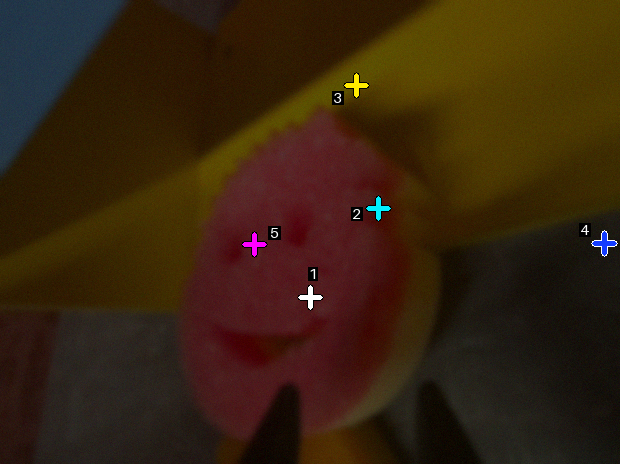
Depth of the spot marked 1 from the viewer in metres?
Roughly 0.133 meters.
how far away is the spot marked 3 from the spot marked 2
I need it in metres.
Roughly 0.080 meters.
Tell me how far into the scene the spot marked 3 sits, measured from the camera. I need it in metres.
Roughly 0.181 meters.
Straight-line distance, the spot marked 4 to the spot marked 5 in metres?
Roughly 0.116 meters.
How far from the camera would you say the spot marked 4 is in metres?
Roughly 0.114 meters.
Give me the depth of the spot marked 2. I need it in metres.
Roughly 0.125 meters.
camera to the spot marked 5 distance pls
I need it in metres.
Roughly 0.156 meters.
